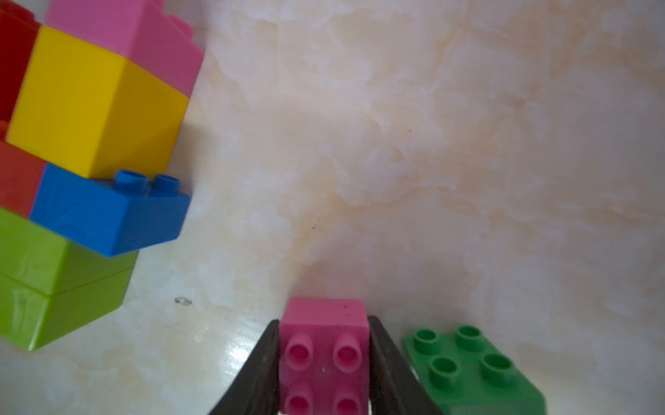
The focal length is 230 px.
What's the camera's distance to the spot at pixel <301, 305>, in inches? 3.7
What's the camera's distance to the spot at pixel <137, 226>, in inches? 3.3
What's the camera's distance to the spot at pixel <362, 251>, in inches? 4.0
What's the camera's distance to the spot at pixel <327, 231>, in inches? 4.0
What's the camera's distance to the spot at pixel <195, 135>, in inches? 4.1
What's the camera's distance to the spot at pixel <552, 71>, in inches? 3.7
